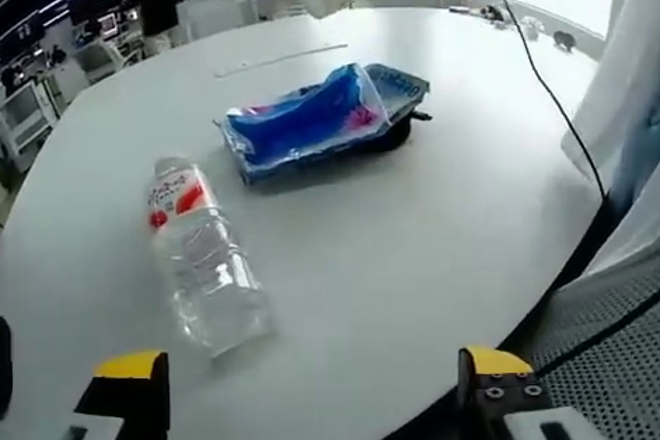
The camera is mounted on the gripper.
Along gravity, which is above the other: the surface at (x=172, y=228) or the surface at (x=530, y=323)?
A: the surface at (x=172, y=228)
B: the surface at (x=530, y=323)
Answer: A
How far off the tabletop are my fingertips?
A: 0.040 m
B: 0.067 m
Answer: A
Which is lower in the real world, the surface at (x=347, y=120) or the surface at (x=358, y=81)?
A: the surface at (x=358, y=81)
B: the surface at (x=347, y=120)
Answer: B
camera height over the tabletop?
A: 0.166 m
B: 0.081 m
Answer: A
